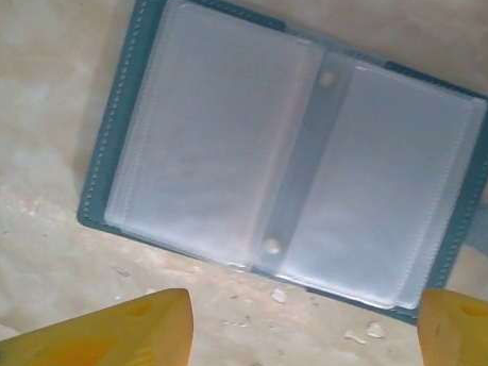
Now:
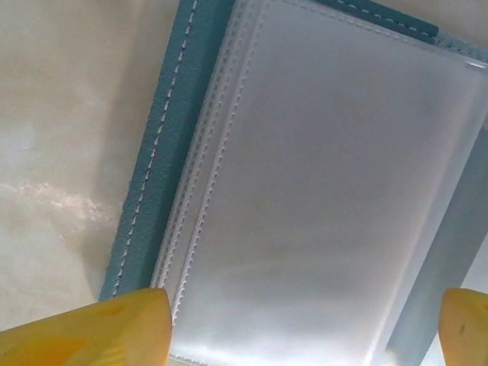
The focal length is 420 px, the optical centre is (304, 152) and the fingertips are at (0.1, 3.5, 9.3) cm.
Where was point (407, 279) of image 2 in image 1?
[274, 183]
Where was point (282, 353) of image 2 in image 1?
[197, 231]
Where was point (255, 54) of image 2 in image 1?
[174, 39]
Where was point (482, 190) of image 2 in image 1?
[319, 125]
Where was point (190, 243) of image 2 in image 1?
[137, 153]
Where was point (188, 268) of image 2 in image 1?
[136, 170]
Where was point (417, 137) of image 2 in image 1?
[274, 90]
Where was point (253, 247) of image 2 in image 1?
[175, 157]
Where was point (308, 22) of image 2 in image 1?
[205, 20]
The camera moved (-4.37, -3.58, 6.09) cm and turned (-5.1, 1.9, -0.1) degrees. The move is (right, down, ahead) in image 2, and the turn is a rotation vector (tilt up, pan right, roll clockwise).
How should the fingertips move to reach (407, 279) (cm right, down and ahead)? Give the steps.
Match in image 1: (274, 183)
Lens distortion: small
Corrected for the turn = (274, 183) rotated by (5.1, -1.9, 0.1) degrees = (260, 146)
Disparity in x = 260 − 407 = -147 px
Pixels from centre = 260 − 304 = -44 px
Depth = (focal length × move right − pixels from centre × move ahead) / disparity = (420 × (-4.37) − (-44) × 6.09) / (-147) = (-1835.4 − (-267.96)) / (-147) = -1567.44 / (-147) = 10.7 cm
Right of the camera = (x − centre x) × depth / focal length = (407 − 304) × 10.7 / 420 = 2.6 cm
Down from the camera = (y − centre y) × depth / focal length = (279 − 152) × 10.7 / 420 = 3.2 cm
Offset = (right, down, depth) − fingertips = (2.6, 3.2, 10.7) − (0.1, 3.5, 9.3) = (2.5, -0.3, 1.4) cm
Between the fingers? maybe
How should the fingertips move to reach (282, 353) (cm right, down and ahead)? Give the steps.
Match in image 1: (197, 231)
Lens distortion: small
Corrected for the turn = (197, 231) rotated by (5.1, -1.9, 0.1) degrees = (183, 193)
Disparity in y = 193 − 353 = -160 px
Pixels from centre = 193 − 152 = 41 px
Depth = (focal length × move down − pixels from centre × move ahead) / disparity = (420 × (-3.58) − 41 × 6.09) / (-160) = (-1503.6 − 249.69) / (-160) = -1753.29 / (-160) = 11.0 cm
Right of the camera = (x − centre x) × depth / focal length = (282 − 304) × 11.0 / 420 = -0.6 cm
Down from the camera = (y − centre y) × depth / focal length = (353 − 152) × 11.0 / 420 = 5.3 cm
Offset = (right, down, depth) − fingertips = (-0.6, 5.3, 11.0) − (0.1, 3.5, 9.3) = (-0.7, 1.8, 1.7) cm
Between the fingers? no
